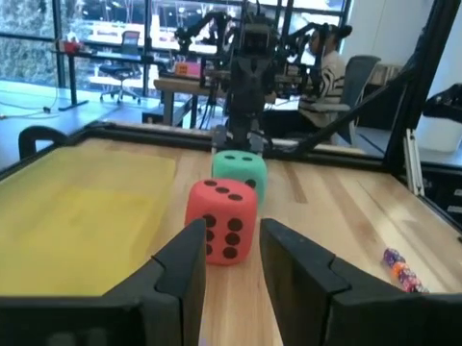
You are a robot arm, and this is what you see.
Operator: left or right to line up w/ the cyan die near (239, 166)?
Robot: right
Operator: Estimate how far the yellow tray near (50, 234) sits to the left or right of the gripper tips. A rough figure will do.
Robot: left 8 inches
Operator: up/down in my cam frame to face the yellow tray near (50, 234)
Robot: down
Operator: find the forward offset of the yellow tray near (50, 234) from the fingertips along the tool axis
A rough figure will do.
Robot: ~10 inches
Operator: what depth is the red die near (221, 197) at
A rough figure will do.
Robot: ~14 inches
